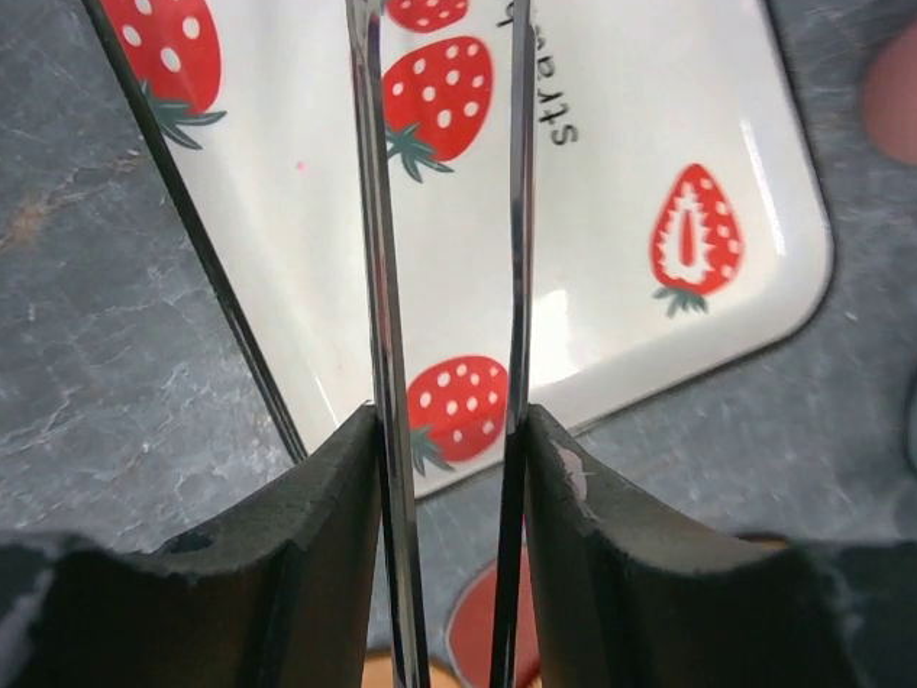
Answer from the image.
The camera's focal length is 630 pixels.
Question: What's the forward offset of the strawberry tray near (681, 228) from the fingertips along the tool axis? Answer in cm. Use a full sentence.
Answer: The remaining forward travel before the fingers are even with the strawberry tray is 14.4cm.

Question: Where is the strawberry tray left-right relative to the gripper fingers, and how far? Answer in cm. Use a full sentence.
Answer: The left-right offset of the strawberry tray with respect to the end effector is 10.6cm to the right.

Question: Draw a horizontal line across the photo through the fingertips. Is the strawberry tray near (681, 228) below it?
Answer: No.

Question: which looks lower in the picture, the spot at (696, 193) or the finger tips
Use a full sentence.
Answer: The finger tips are lower in the picture.

